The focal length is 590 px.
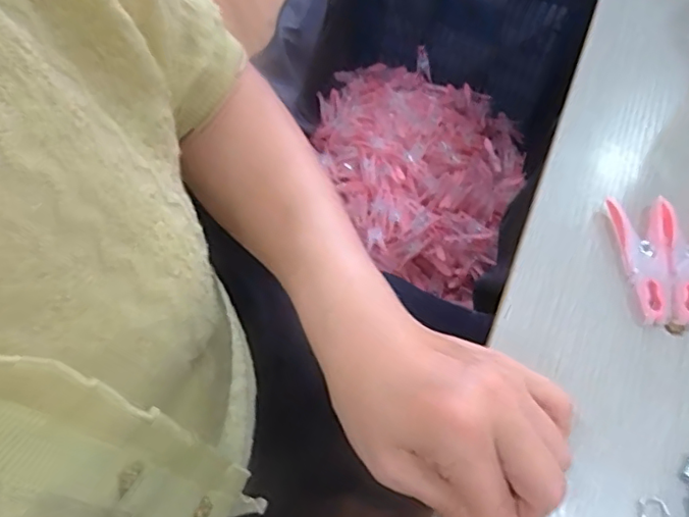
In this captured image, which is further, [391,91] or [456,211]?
[391,91]

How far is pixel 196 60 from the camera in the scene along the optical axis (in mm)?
324

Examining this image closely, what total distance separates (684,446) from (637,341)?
0.058m

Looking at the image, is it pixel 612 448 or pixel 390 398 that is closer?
pixel 390 398

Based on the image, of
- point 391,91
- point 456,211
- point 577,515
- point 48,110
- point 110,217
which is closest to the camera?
point 48,110

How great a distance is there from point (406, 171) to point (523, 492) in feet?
2.486

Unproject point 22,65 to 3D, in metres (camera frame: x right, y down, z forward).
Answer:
(-0.098, -0.060, 0.202)

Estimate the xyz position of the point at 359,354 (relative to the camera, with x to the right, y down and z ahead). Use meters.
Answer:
(0.008, 0.044, 0.270)

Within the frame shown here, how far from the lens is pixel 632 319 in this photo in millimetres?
307

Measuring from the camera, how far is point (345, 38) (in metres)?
1.181

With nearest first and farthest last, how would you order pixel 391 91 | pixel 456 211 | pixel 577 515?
pixel 577 515
pixel 456 211
pixel 391 91

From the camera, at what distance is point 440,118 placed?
42.66 inches

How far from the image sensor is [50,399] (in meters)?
0.220

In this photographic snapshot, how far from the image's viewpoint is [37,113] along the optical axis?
0.677 ft

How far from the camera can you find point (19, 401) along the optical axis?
212 mm

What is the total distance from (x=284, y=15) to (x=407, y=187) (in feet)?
1.016

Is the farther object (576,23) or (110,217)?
(576,23)

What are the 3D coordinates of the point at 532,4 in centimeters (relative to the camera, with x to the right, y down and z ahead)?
(33.6, -45.2, 99.8)

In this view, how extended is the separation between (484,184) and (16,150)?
850 millimetres

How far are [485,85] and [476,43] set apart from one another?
0.093 m

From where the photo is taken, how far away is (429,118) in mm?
1032

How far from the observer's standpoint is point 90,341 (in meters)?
0.233
